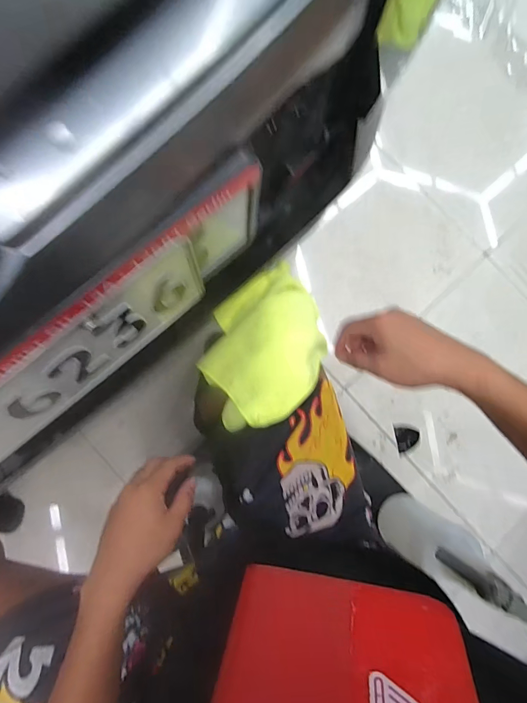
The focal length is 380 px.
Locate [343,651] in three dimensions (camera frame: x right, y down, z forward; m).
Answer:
(0.025, 0.096, 0.122)

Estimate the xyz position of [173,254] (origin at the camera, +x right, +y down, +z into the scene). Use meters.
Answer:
(-0.062, -0.068, 0.267)

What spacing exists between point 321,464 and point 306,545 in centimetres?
10.3

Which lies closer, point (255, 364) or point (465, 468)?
point (255, 364)

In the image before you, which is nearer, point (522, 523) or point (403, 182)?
point (522, 523)

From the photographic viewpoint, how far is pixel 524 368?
1114 mm

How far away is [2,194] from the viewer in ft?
0.572

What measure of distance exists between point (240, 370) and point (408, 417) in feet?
2.375

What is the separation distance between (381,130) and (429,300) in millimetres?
678

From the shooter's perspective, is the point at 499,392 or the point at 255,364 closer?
the point at 499,392

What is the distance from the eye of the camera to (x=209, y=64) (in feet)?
0.667

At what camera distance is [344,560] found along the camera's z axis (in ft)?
1.593

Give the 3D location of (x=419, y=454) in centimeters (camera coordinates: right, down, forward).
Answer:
(43.1, 28.6, 106.2)

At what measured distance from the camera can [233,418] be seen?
1.782ft

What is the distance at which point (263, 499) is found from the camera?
1.706 ft

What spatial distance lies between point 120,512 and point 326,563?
0.263 m

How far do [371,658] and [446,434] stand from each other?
3.465 ft

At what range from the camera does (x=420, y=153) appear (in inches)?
54.48

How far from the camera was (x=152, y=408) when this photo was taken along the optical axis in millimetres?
1020

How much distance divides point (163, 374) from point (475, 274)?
36.70 inches

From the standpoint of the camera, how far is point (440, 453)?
3.479ft

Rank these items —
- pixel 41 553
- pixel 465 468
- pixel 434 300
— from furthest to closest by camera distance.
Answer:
pixel 434 300 > pixel 465 468 > pixel 41 553

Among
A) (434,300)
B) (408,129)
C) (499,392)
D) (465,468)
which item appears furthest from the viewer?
(408,129)
